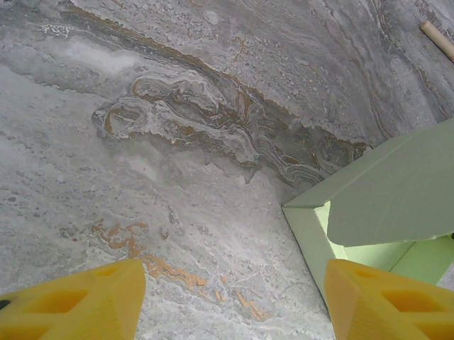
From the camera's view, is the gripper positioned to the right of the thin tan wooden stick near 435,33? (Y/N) N
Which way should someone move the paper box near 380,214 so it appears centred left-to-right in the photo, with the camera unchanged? left
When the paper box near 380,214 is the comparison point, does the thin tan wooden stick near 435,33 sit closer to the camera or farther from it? farther
